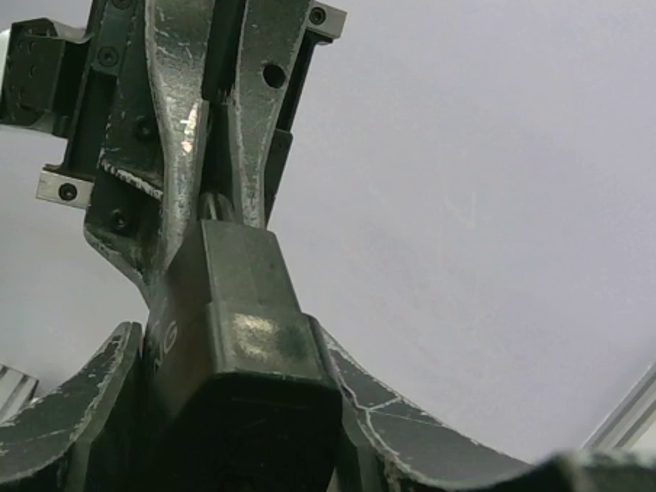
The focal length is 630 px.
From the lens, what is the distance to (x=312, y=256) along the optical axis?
76.5 cm

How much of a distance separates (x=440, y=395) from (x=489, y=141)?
33.5 centimetres

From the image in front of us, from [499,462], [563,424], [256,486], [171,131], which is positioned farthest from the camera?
[563,424]

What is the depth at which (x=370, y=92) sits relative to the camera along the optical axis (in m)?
0.702

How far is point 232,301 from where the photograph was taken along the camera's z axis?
107 mm

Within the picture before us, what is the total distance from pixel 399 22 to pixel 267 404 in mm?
646

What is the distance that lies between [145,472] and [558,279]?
767 millimetres

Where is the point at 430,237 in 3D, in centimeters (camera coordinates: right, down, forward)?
(11.7, -1.0, 76.8)

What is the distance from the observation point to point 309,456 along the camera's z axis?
3.76 inches

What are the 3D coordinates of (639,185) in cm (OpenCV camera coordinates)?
(34.4, -6.8, 76.5)

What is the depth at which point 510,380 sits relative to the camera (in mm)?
848

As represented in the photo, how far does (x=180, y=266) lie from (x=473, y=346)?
743 millimetres

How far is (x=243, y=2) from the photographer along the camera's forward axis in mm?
178

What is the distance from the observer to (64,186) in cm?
19.0

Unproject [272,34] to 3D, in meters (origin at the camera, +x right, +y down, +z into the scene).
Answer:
(-0.016, -0.059, 0.176)

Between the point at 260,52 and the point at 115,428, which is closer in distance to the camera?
the point at 115,428

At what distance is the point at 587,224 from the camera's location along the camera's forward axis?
0.777m

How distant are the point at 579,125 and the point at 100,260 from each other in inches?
22.44

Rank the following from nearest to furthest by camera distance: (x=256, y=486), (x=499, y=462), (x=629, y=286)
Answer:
1. (x=499, y=462)
2. (x=256, y=486)
3. (x=629, y=286)

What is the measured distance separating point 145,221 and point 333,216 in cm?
57.7

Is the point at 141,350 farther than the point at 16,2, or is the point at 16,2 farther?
the point at 16,2

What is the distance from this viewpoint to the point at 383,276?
0.782 m
